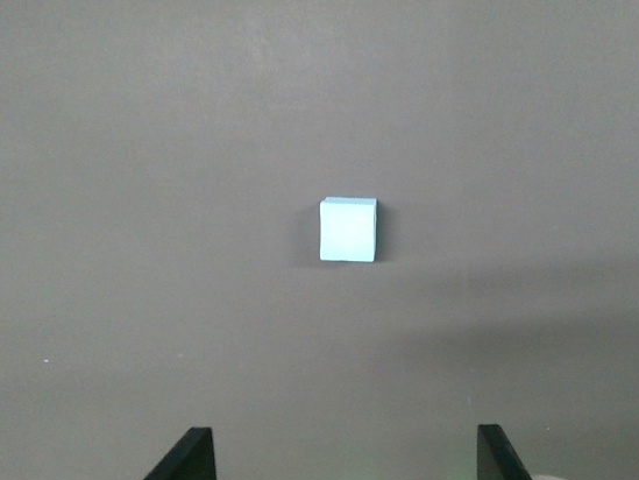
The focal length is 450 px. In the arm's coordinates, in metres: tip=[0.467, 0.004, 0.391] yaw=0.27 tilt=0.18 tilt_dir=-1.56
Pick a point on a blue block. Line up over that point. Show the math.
Blue block: at (347, 218)
Spot straight below the gripper: (382, 250)
Offset right in the picture ≈ -0.035 m
Offset up in the picture ≈ 0.047 m
Picture right, in the arm's axes = (cos(yaw), sin(yaw)) = (cos(0.27), sin(0.27)) = (0.964, 0.267)
Picture up, in the arm's axes = (-sin(yaw), cos(yaw)) = (-0.267, 0.964)
Move = offset right × picture right + offset up × picture up = -0.035 × (0.964, 0.267) + 0.047 × (-0.267, 0.964) = (-0.046, 0.036) m
Goal = tip + move = (0.467, 0.004) + (-0.046, 0.036) = (0.421, 0.040) m
Length of the move = √((-0.046)² + 0.036²) = 0.058 m
Lined up before moving (within 0.02 m)? 0.058 ≥ 0.02, so no
